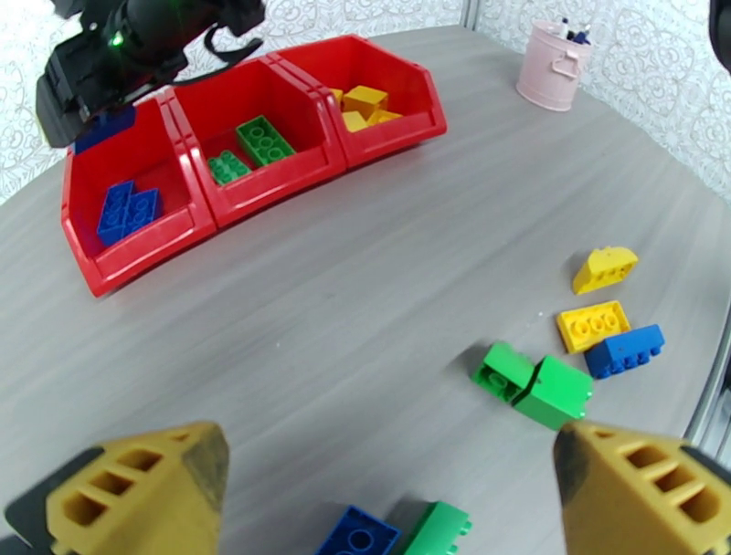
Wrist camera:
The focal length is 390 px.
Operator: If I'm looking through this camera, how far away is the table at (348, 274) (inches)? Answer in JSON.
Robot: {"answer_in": 11.4}
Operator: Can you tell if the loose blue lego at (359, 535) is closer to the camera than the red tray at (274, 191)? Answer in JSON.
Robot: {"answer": true}
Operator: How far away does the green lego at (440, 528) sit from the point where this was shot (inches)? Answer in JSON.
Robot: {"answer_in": 6.4}
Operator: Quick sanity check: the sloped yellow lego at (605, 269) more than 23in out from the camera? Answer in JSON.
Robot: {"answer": false}
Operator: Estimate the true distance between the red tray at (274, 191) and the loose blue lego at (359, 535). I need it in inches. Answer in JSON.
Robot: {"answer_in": 10.0}
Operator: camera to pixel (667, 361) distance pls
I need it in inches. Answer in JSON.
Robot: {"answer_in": 10.1}
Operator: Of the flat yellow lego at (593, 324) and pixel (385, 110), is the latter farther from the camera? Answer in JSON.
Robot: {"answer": true}
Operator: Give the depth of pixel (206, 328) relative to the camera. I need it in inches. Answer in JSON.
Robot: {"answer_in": 9.9}
